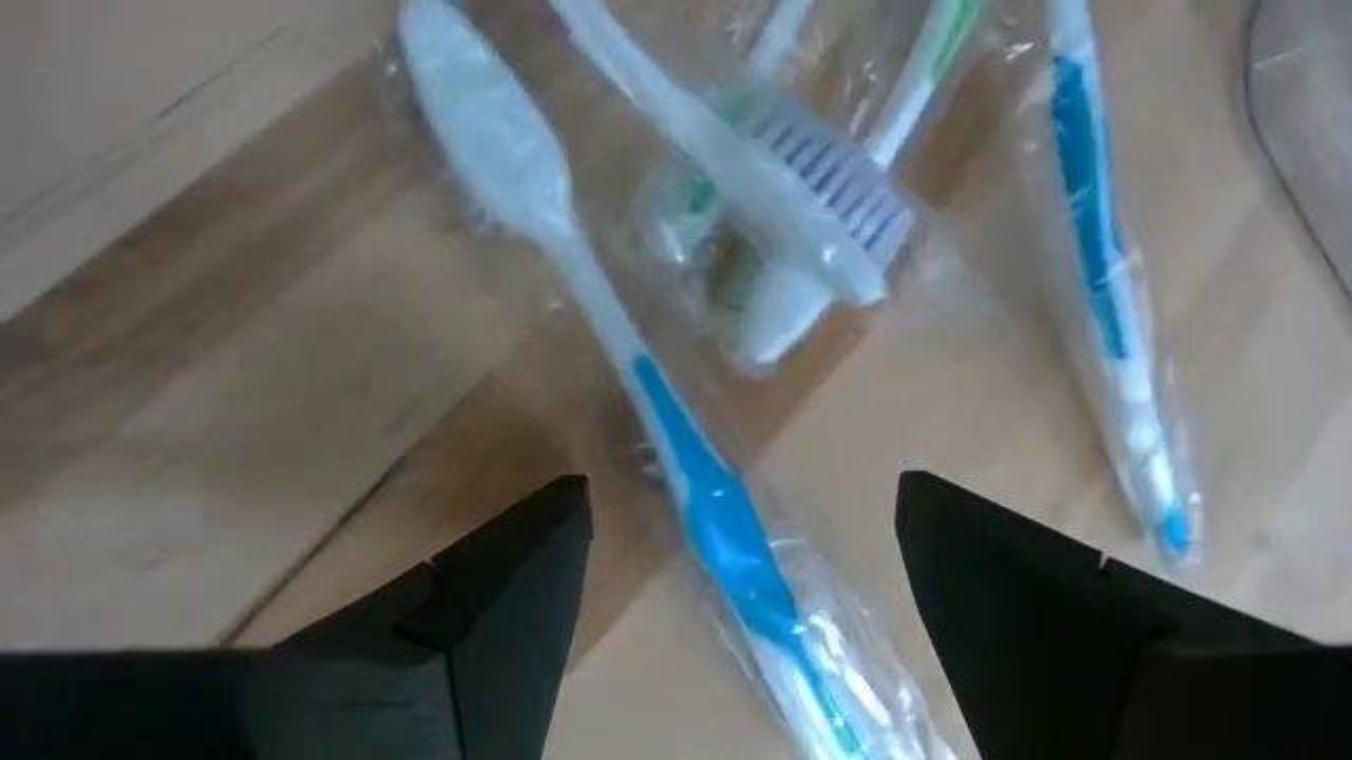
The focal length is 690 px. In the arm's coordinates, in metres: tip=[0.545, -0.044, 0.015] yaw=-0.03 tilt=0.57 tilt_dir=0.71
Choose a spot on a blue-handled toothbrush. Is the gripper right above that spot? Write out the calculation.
Blue-handled toothbrush: at (708, 497)
Spot straight below the gripper: (756, 496)
Error right in the image ≈ -0.009 m
Error up in the image ≈ 0.001 m
Image right, in the arm's axes = (cos(yaw), sin(yaw)) = (cos(-0.03), sin(-0.03)) = (1.000, -0.030)
Image up, in the arm's axes = (-sin(yaw), cos(yaw)) = (0.030, 1.000)
Move = error right × image right + error up × image up = -0.009 × (1.000, -0.030) + 0.001 × (0.030, 1.000) = (-0.009, 0.001) m
Goal = tip + move = (0.545, -0.044) + (-0.009, 0.001) = (0.536, -0.043) m
Length of the move = √((-0.009)² + 0.001²) = 0.009 m
Lined up (within 0.02 m)? 0.009 < 0.02, so yes
